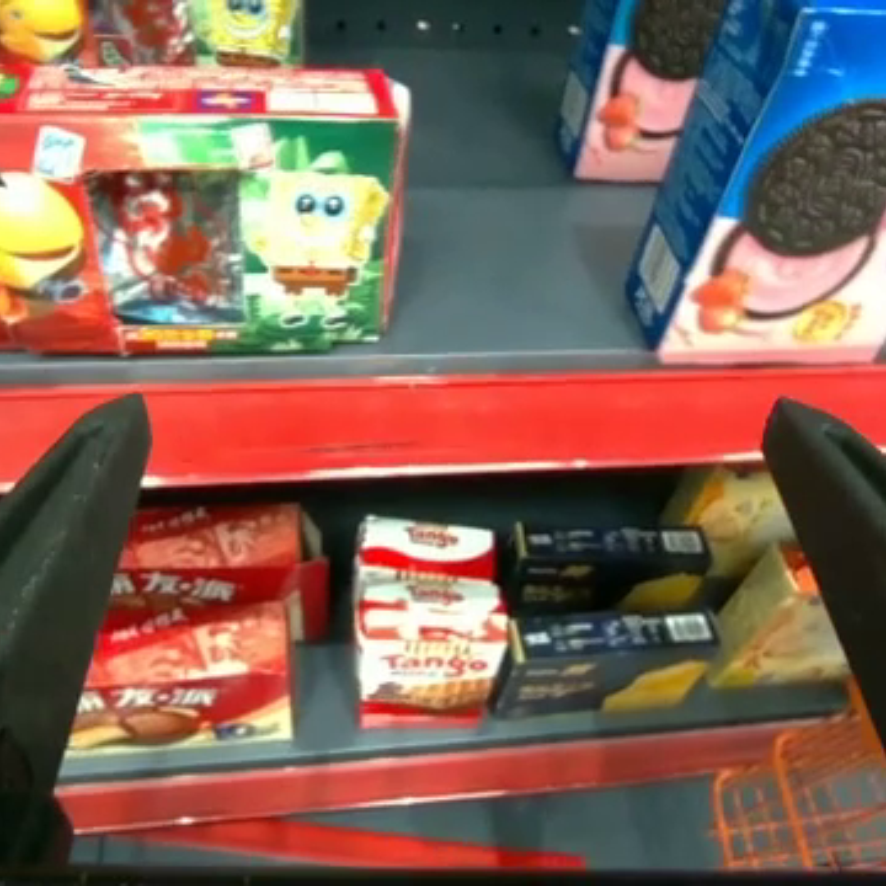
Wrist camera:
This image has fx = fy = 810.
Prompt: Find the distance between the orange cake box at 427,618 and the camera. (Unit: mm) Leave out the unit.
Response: 555

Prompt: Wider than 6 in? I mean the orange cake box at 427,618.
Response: nope

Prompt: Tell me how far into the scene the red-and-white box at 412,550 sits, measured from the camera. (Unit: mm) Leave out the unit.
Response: 586

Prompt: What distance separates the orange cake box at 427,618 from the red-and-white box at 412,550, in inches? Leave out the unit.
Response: 2.1

